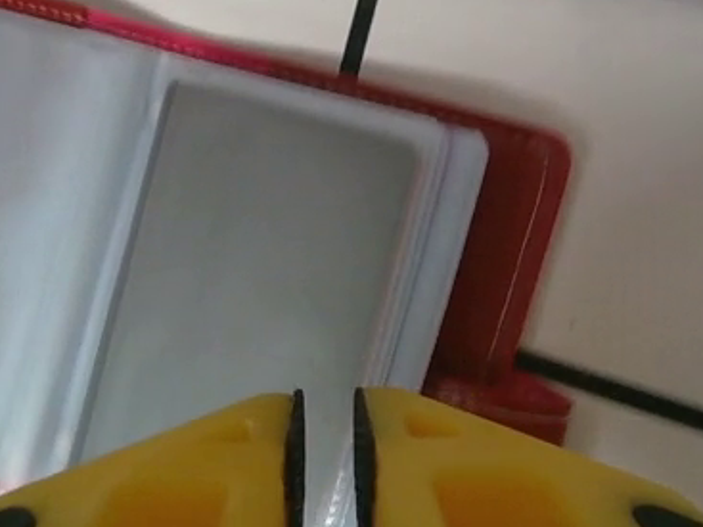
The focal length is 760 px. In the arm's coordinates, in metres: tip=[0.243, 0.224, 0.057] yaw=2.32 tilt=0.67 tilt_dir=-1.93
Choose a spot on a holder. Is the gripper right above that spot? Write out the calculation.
Holder: pixel (142, 259)
Going straight down, the gripper lands at: (393, 387)
Gap right in the picture ≈ -0.049 m
Gap up in the picture ≈ 0.021 m
Picture right, in the arm's axes = (cos(yaw), sin(yaw)) = (cos(2.32), sin(2.32)) = (-0.681, 0.732)
Picture up, in the arm's axes = (-sin(yaw), cos(yaw)) = (-0.732, -0.681)
Move = gap right * picture right + gap up * picture up = -0.049 * (-0.681, 0.732) + 0.021 * (-0.732, -0.681) = (0.018, -0.050) m
Target = tip + move = (0.243, 0.224) + (0.018, -0.050) = (0.261, 0.174) m
Distance to move = sqrt(0.018^2 + (-0.050)^2) = 0.053 m
Lined up (within 0.02 m)? 0.053 >= 0.02, so no
